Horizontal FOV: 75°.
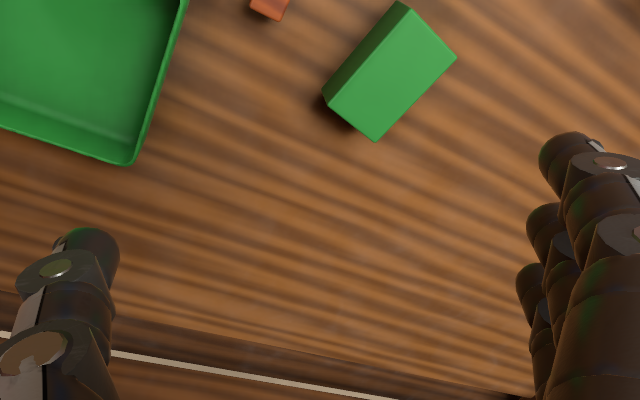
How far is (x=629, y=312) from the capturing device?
0.054m

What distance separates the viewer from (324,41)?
297mm

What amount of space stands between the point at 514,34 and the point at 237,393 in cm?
47.7

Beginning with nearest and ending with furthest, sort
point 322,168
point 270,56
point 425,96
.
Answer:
1. point 270,56
2. point 425,96
3. point 322,168

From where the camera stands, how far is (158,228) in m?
0.369

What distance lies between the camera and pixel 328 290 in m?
0.442

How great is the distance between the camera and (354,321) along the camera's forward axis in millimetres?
477

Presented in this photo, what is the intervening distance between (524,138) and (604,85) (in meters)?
0.074

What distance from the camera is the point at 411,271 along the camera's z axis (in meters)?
0.443

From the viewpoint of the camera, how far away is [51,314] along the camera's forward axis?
0.094 m

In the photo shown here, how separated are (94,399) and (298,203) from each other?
0.984 ft

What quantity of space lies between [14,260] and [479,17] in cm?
43.5

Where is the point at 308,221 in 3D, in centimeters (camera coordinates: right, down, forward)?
(-1.1, 2.0, 38.7)

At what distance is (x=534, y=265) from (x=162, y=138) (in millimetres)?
276

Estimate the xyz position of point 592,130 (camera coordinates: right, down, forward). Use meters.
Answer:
(0.244, -0.062, 0.372)

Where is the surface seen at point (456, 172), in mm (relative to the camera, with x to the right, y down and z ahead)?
(124, -25, 378)

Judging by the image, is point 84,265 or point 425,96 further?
point 425,96

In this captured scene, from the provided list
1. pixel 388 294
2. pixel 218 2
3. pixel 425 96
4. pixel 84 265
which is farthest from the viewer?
pixel 388 294

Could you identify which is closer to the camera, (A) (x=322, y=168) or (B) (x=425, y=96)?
(B) (x=425, y=96)

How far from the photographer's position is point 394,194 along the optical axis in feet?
1.255

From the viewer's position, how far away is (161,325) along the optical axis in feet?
1.580

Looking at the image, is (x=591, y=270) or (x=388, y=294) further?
(x=388, y=294)

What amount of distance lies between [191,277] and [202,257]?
28mm
